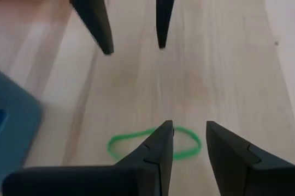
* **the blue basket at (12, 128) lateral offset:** left 5 inches
